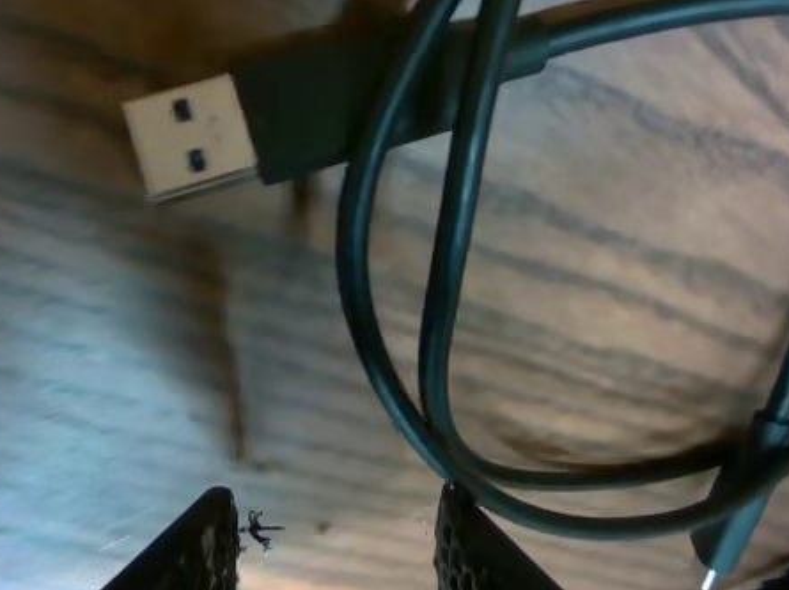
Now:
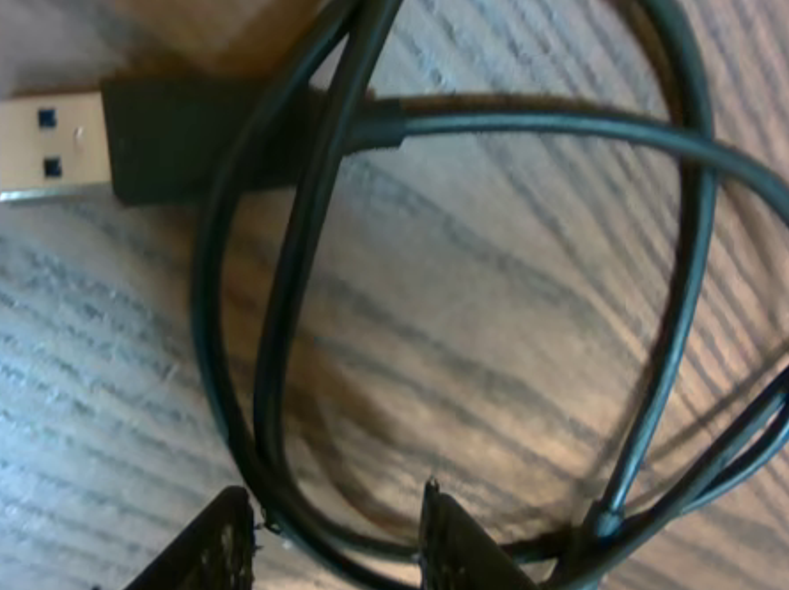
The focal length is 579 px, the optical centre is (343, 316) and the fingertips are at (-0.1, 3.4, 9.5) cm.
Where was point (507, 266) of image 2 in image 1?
[705, 142]
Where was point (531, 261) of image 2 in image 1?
[732, 130]
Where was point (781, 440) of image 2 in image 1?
out of view
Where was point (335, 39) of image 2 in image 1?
out of view
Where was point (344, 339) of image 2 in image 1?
[537, 253]
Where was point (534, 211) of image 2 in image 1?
[736, 72]
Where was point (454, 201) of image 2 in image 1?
[644, 82]
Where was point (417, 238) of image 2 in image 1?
[605, 133]
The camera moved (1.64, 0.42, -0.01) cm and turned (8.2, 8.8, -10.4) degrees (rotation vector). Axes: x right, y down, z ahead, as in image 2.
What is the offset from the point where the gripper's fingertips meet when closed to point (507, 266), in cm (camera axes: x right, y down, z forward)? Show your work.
In image 1: (705, 142)
Lens distortion: small
Corrected for the turn = (705, 142) rotated by (-8.2, -8.8, 10.4) degrees = (600, 292)
Shift in x = 600 - 507 = 93 px
Pixels from centre = 600 - 343 = 257 px
Depth = (focal length * move right - pixels from centre * move ahead) / shift = (579 * 1.64 - 257 * (-0.01)) / 93 = (949.56 - (-2.57)) / 93 = 952.13 / 93 = 10.2 cm
Right of the camera = (x - centre x) * depth / focal length = (507 - 343) * 10.2 / 579 = 2.9 cm
Down from the camera = (y - centre y) * depth / focal length = (266 - 316) * 10.2 / 579 = -0.9 cm
Offset = (right, down, depth) - fingertips = (2.9, -0.9, 10.2) - (-0.1, 3.4, 9.5) = (3.0, -4.3, 0.7) cm
Between the fingers? no
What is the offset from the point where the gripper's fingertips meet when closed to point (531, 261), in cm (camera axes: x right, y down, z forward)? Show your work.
In image 1: (732, 130)
Lens distortion: small
Corrected for the turn = (732, 130) rotated by (-8.2, -8.8, 10.4) degrees = (623, 286)
Shift in x = 623 - 531 = 92 px
Pixels from centre = 623 - 343 = 280 px
Depth = (focal length * move right - pixels from centre * move ahead) / shift = (579 * 1.64 - 280 * (-0.01)) / 92 = (949.56 - (-2.8)) / 92 = 952.36 / 92 = 10.4 cm
Right of the camera = (x - centre x) * depth / focal length = (531 - 343) * 10.4 / 579 = 3.4 cm
Down from the camera = (y - centre y) * depth / focal length = (261 - 316) * 10.4 / 579 = -1.0 cm
Offset = (right, down, depth) - fingertips = (3.4, -1.0, 10.4) - (-0.1, 3.4, 9.5) = (3.5, -4.4, 0.9) cm
Between the fingers? no
